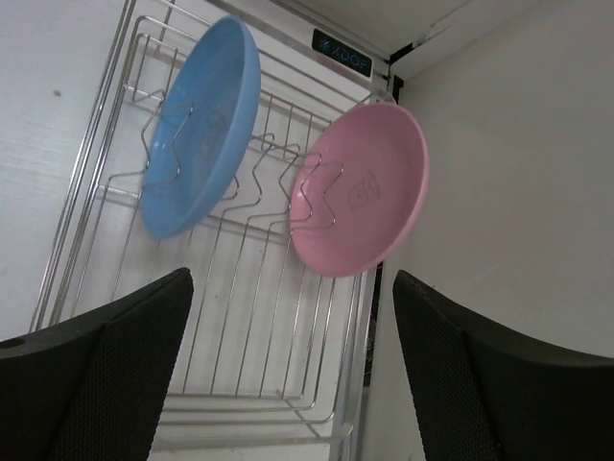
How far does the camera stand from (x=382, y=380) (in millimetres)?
581

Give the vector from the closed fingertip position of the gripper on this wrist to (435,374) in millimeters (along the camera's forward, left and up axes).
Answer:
(-50, -40, -20)

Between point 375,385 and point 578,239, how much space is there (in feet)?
1.157

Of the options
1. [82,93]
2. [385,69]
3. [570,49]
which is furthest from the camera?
[385,69]

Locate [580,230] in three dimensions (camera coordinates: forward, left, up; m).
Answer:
(0.387, -0.285, 0.006)

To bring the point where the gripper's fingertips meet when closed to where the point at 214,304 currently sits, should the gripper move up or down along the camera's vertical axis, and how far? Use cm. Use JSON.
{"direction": "down", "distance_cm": 6.4}

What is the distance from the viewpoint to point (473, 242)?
1.625 feet

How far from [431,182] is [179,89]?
0.383 meters

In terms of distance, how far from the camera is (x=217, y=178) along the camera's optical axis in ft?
0.839

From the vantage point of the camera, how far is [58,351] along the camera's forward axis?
6.9 cm

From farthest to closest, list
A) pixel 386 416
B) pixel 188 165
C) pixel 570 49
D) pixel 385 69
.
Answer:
1. pixel 385 69
2. pixel 386 416
3. pixel 570 49
4. pixel 188 165

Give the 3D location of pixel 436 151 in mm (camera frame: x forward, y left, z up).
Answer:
(581, -200, 132)

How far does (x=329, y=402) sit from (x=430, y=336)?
464 millimetres

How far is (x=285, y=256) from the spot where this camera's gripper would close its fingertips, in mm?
341

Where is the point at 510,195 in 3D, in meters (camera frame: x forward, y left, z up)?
(0.462, -0.252, 0.050)

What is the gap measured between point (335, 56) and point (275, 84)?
0.123 metres

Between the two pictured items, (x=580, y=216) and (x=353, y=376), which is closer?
(x=580, y=216)

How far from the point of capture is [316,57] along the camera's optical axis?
0.534m

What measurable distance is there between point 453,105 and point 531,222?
229 millimetres

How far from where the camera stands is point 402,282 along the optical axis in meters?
0.133

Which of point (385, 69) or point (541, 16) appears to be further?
point (385, 69)

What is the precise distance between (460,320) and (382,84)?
23.62 inches

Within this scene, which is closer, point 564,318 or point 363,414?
point 564,318

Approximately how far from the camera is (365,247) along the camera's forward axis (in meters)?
0.400

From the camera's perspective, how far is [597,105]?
0.395 metres

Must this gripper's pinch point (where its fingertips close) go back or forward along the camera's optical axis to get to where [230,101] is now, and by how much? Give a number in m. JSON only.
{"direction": "forward", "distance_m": 0.173}

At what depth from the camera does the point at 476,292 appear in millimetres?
478
